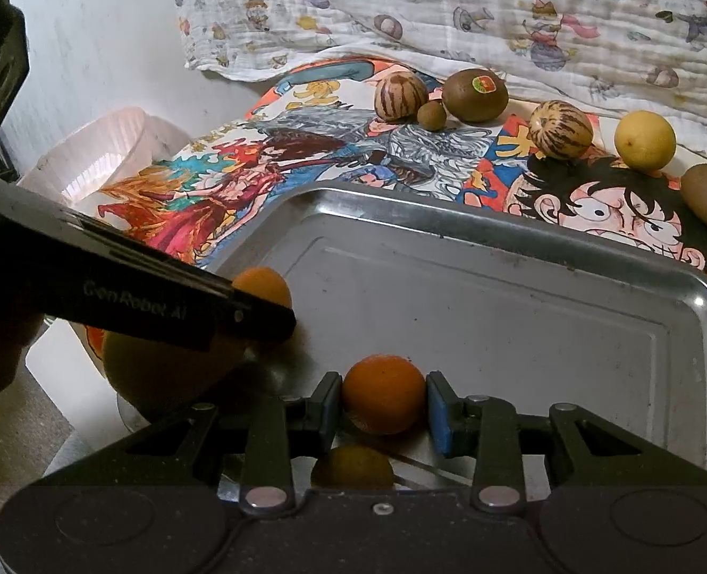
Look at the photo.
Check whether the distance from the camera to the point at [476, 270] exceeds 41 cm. No.
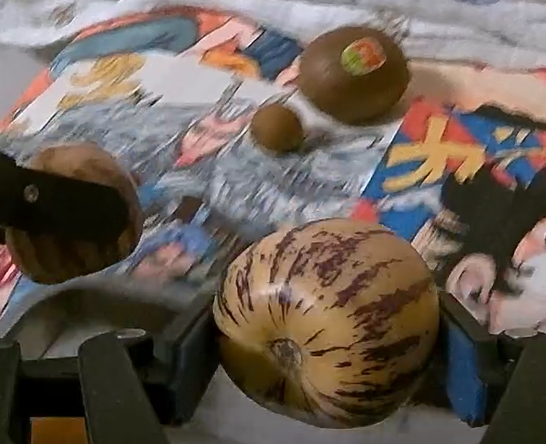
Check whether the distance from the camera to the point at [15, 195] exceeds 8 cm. Yes.
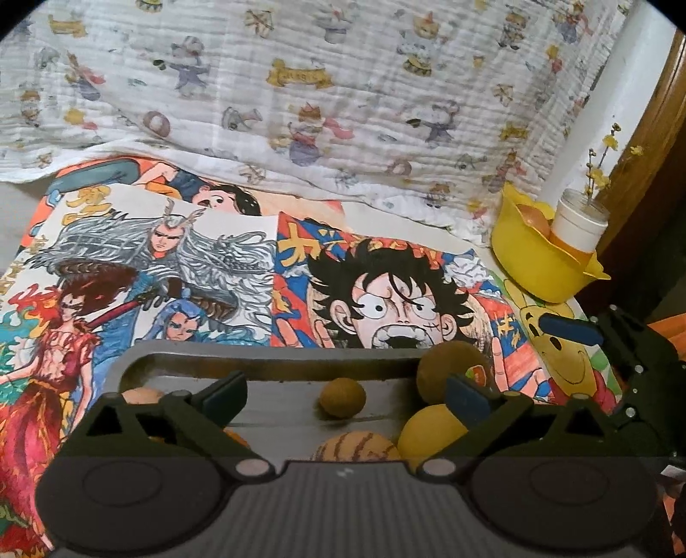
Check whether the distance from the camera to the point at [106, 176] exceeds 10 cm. Yes.
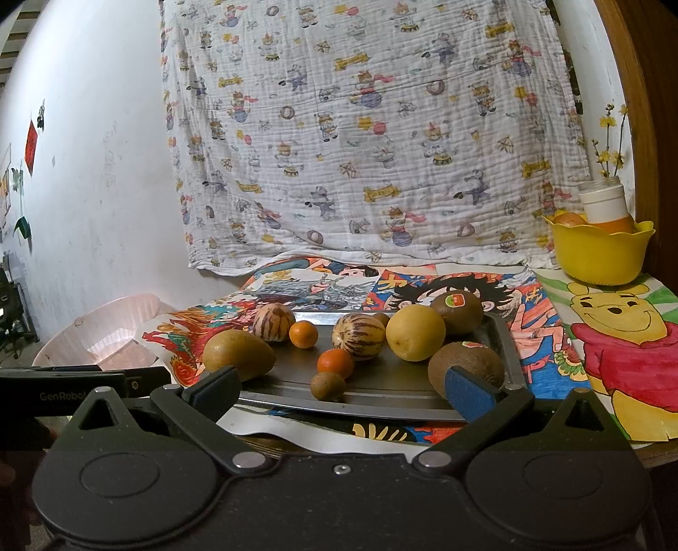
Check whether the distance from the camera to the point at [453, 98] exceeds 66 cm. No.
